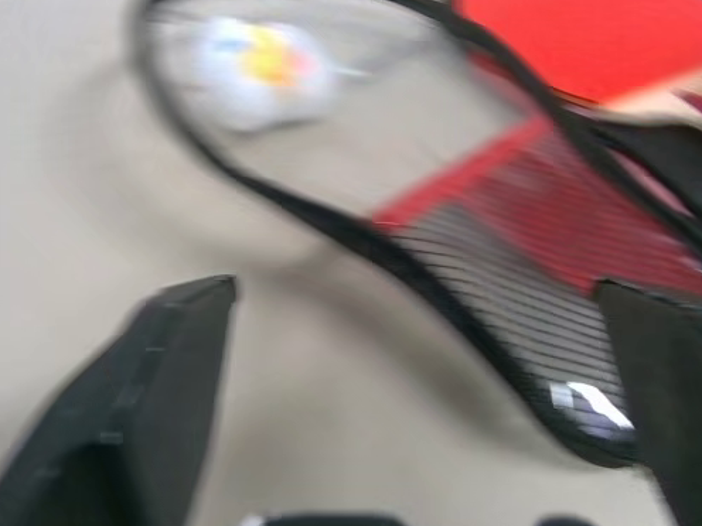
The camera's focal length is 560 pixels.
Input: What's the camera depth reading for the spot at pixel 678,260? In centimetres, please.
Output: 20.4
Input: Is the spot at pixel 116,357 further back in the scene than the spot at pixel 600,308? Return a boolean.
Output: false
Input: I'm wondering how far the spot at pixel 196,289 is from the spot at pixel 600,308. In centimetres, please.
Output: 7.4
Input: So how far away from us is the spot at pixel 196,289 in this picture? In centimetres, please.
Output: 9.0
